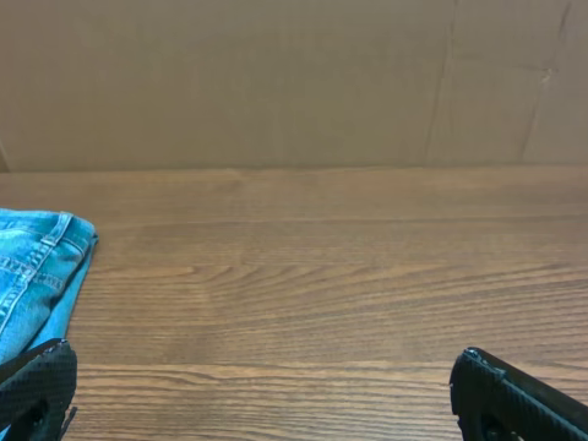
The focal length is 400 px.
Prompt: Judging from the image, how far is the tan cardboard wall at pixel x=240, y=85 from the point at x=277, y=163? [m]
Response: 0.130 meters

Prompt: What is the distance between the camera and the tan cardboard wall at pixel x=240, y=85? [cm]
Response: 55.0 centimeters

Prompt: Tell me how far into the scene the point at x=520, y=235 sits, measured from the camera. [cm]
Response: 45.4 centimeters

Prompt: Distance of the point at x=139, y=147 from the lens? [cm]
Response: 59.2 centimeters

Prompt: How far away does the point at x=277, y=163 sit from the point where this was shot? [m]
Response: 0.616 meters

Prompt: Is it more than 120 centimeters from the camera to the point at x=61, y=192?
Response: nope

